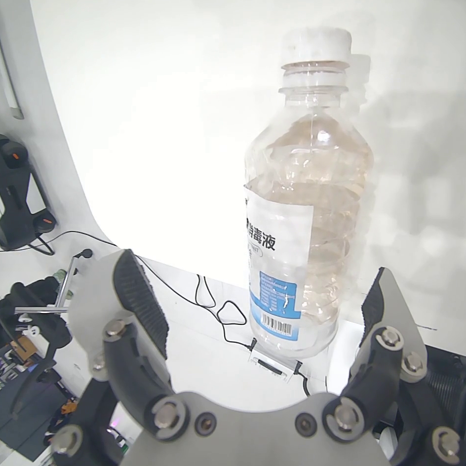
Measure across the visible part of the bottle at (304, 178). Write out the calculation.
Real span ≈ 16.4 cm
Edges: (268, 349), (337, 28)
Span in the image = √((337 - 268)² + (349 - 28)²) = 328 px
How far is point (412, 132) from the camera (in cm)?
12.3
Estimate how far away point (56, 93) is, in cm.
21.5
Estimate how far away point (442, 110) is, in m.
0.113
